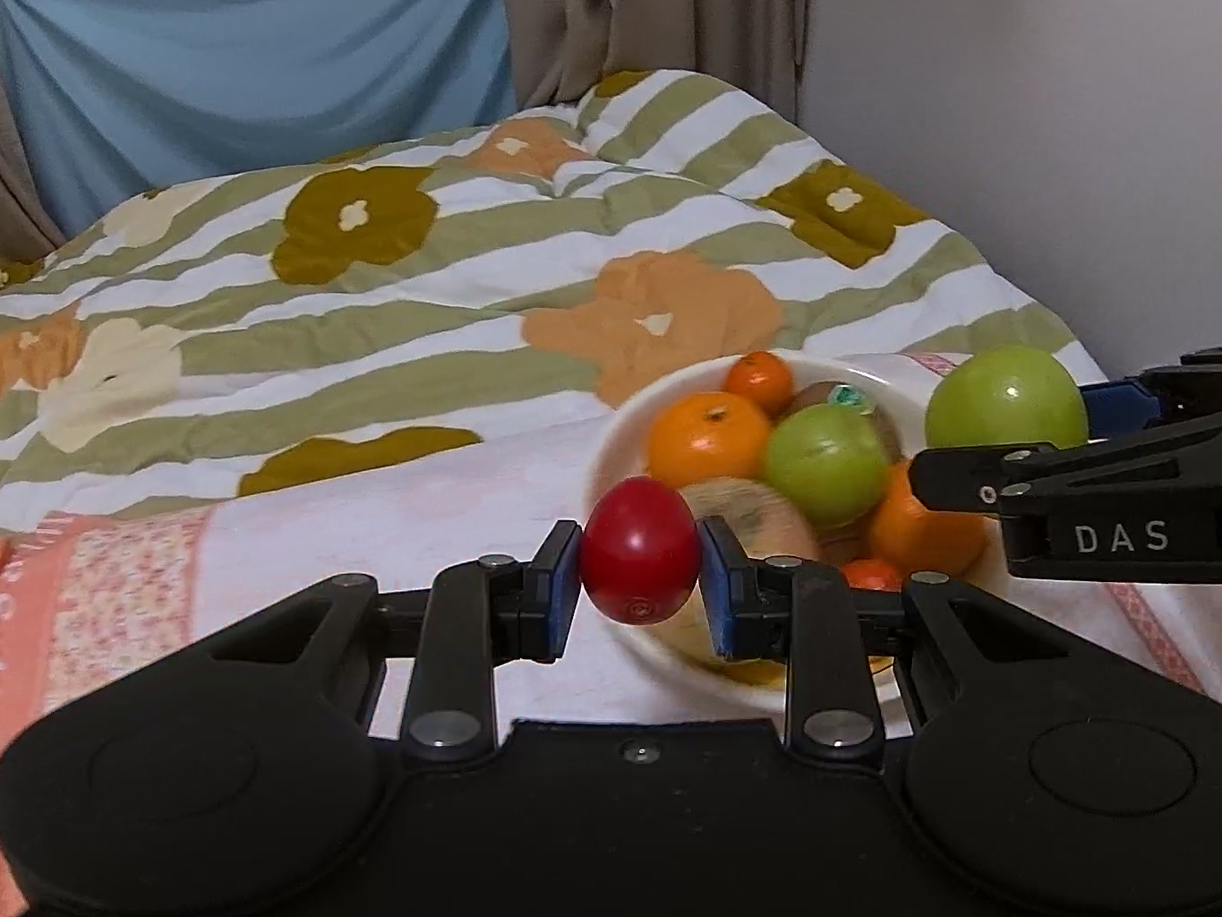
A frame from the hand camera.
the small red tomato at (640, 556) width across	27 millimeters.
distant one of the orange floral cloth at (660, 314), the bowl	The orange floral cloth.
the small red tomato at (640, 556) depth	137 millimeters.
